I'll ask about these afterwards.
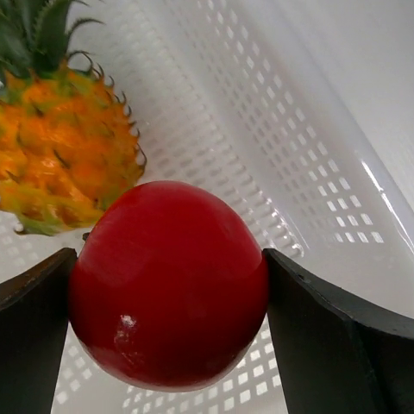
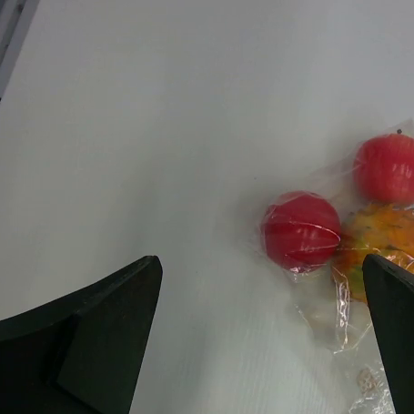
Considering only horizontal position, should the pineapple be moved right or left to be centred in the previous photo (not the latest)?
right
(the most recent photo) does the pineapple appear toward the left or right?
right
